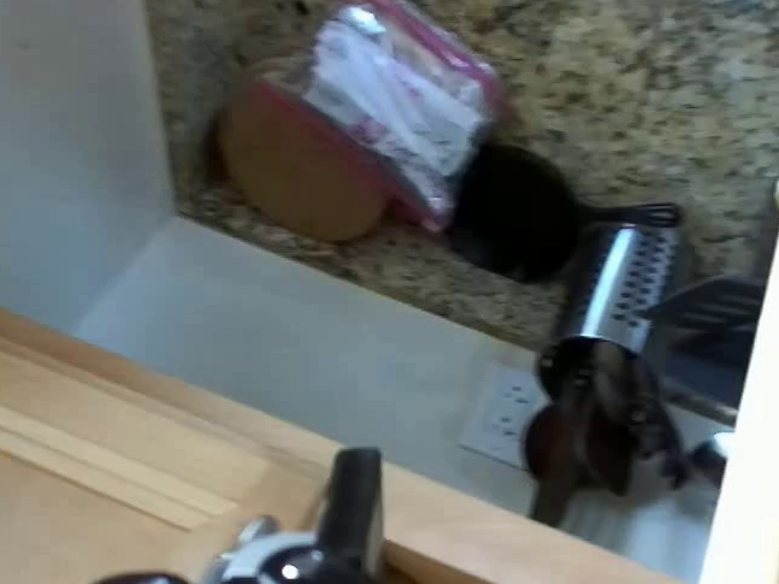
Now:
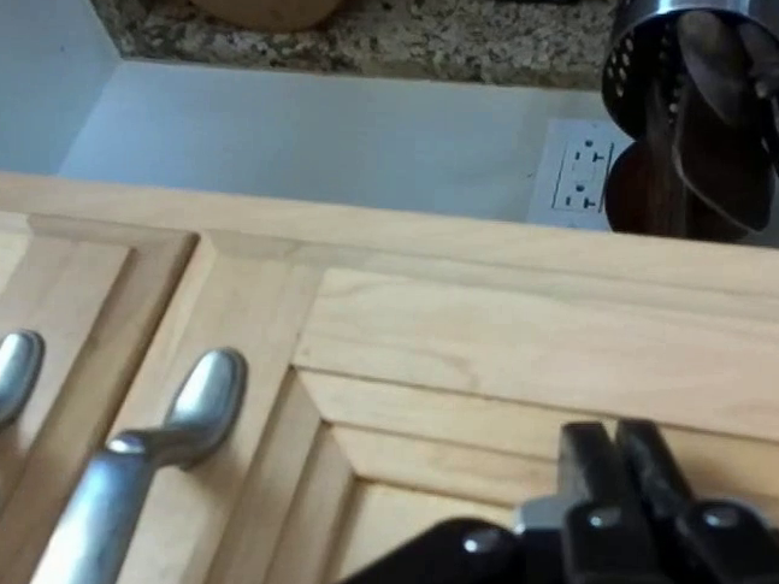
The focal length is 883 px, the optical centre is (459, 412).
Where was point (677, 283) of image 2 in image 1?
[582, 565]
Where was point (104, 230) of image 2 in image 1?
[300, 464]
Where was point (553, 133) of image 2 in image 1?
[493, 373]
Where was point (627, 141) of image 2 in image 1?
[546, 400]
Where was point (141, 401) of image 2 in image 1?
hidden
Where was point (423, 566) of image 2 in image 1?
on the gripper
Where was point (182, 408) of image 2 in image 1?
hidden
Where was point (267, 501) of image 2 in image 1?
out of view
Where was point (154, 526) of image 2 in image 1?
out of view
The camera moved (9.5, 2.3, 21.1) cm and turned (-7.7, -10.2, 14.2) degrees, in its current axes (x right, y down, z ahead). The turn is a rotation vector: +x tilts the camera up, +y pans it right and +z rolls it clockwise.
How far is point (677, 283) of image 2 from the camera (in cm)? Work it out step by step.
Same point in image 1: (582, 565)
Lens distortion: small
Corrected for the turn = (582, 565) rotated by (7.7, 10.2, -14.2) degrees = (765, 394)
Shift in y = 394 − 283 = 111 px
Pixels from centre = 394 − 412 = -18 px
Depth = (focal length × move down − pixels from centre × move ahead) / shift = (883 × 2.3 − (-18) × 21.1) / 111 = (2030.9 − (-379.8)) / 111 = 2410.7 / 111 = 21.7 cm
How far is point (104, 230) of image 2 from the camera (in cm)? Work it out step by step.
Same point in image 1: (300, 464)
Lens distortion: small
Corrected for the turn = (300, 464) rotated by (7.7, 10.2, -14.2) degrees = (460, 364)
Shift in x = 460 − 104 = 356 px
Pixels from centre = 460 − 459 = 1 px
Depth = (focal length × move right − pixels from centre × move ahead) / shift = (883 × 9.5 − 1 × 21.1) / 356 = (8388.5 − 21.1) / 356 = 8367.4 / 356 = 23.5 cm
